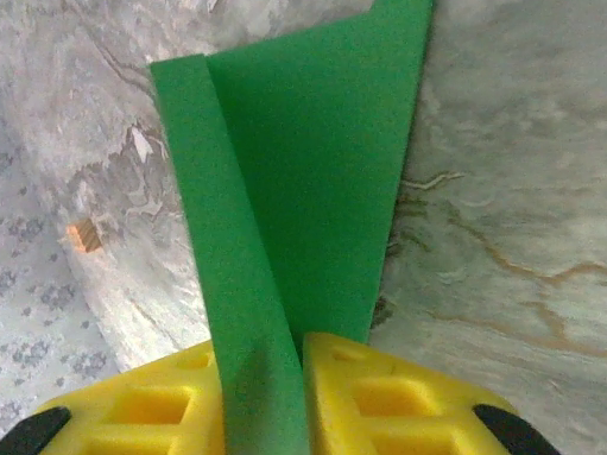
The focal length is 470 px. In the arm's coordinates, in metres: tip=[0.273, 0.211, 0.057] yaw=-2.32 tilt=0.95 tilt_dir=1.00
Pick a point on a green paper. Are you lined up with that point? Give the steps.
Green paper: pixel (286, 127)
Spot straight below the gripper: (408, 268)
Gap right in the image ≈ -0.031 m
Gap up in the image ≈ 0.031 m
Image right, in the arm's axes = (cos(yaw), sin(yaw)) = (cos(-2.32), sin(-2.32)) = (-0.681, -0.732)
Image up, in the arm's axes = (-sin(yaw), cos(yaw)) = (0.732, -0.681)
Move = gap right · image right + gap up · image up = -0.031 · (-0.681, -0.732) + 0.031 · (0.732, -0.681) = (0.044, 0.002) m
New position = tip + move = (0.273, 0.211) + (0.044, 0.002) = (0.317, 0.213) m
Distance to move = √(0.044² + 0.002²) = 0.044 m
Lined up (within 0.02 m)? 0.044 ≥ 0.02, so no
